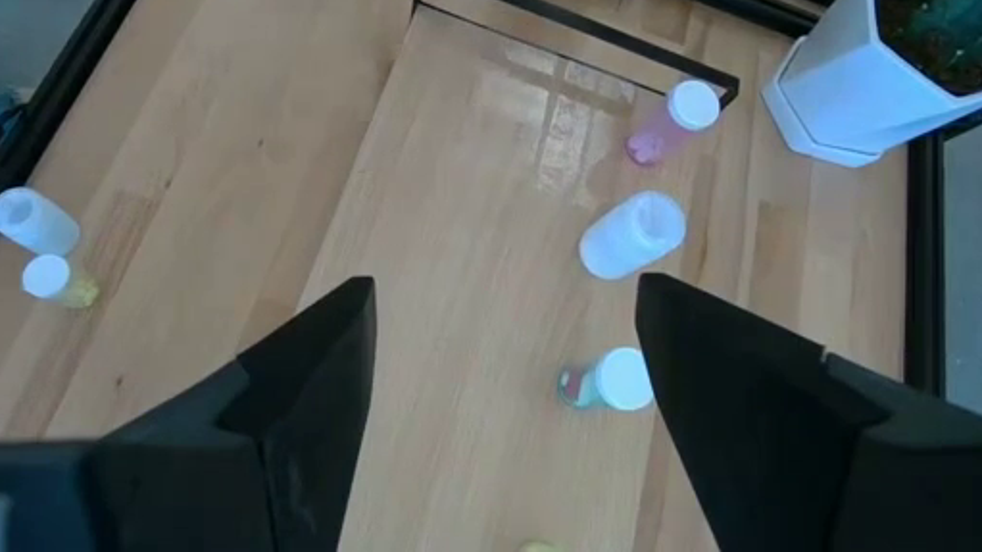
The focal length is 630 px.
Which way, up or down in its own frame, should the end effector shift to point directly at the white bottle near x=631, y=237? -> You'd move down.
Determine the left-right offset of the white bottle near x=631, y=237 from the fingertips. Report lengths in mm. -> Close to 77mm to the right.
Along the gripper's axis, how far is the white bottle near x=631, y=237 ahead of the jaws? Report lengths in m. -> About 0.180m.
